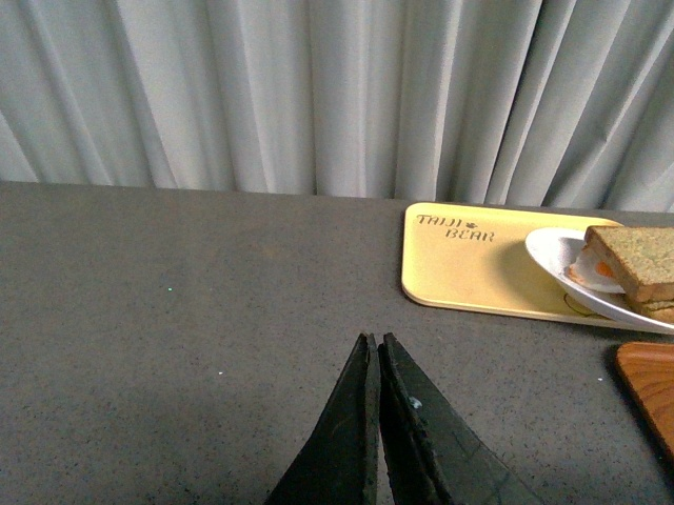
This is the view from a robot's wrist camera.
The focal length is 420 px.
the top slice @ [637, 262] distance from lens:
40.0 centimetres
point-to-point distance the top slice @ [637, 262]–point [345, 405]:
43.6 centimetres
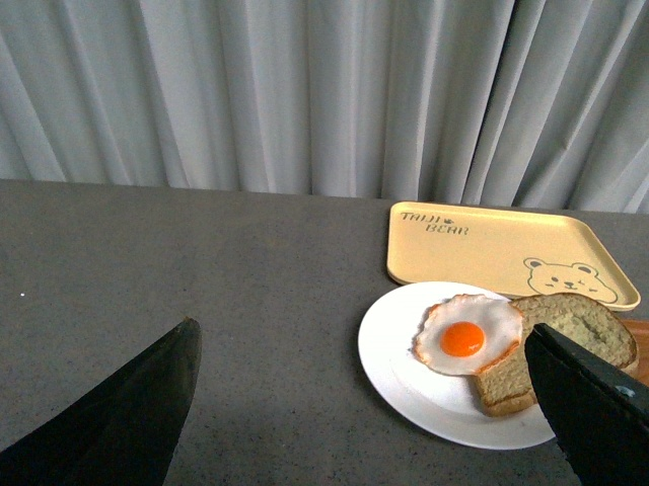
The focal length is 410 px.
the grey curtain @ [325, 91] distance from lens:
62.1 centimetres
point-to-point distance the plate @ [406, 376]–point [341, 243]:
25.6 centimetres
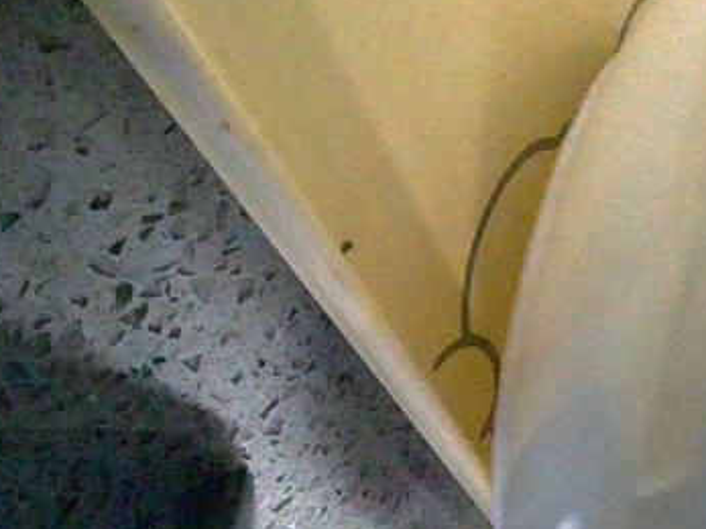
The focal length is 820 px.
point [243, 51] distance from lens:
7.9 centimetres
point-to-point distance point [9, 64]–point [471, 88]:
6.1 centimetres
